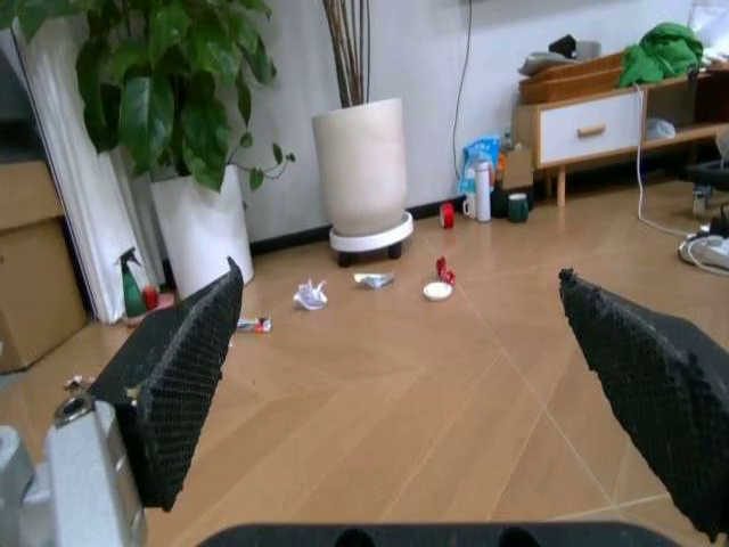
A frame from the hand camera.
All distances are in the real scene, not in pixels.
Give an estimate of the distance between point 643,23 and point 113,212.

260.7 cm

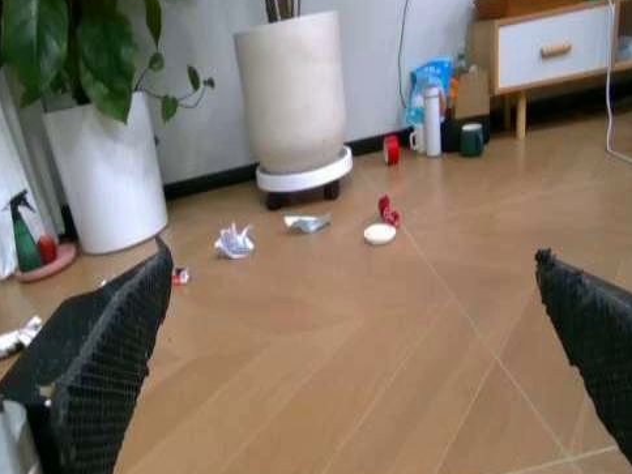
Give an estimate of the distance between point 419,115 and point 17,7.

148.9 cm

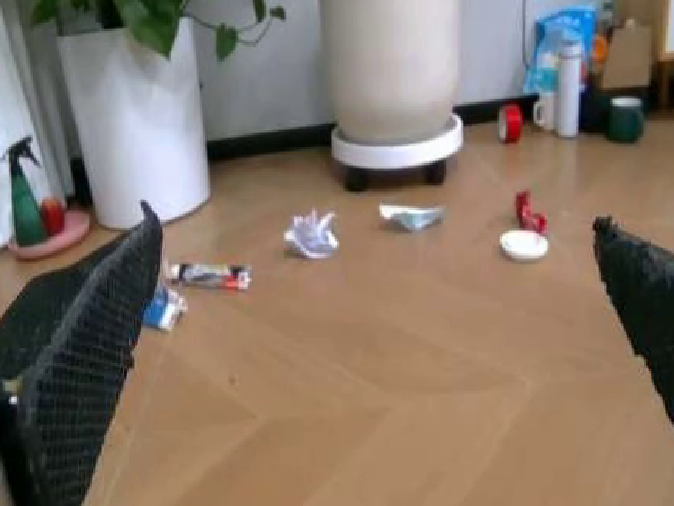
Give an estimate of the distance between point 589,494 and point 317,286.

57.5 cm

